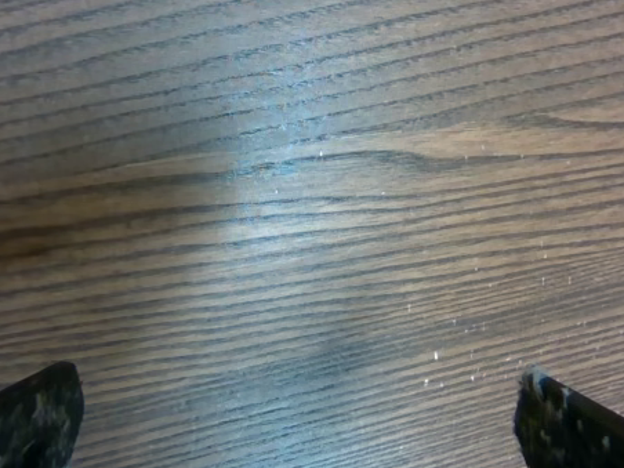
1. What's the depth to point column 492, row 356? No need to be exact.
The depth is 0.18m.
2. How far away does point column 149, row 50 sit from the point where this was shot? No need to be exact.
Point column 149, row 50 sits about 0.13m away.
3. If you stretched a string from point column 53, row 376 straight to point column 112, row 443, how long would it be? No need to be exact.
Somewhere around 0.07m.
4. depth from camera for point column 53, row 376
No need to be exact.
Roughly 0.09m from the viewpoint.
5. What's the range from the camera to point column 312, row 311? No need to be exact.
0.16m, roughly.
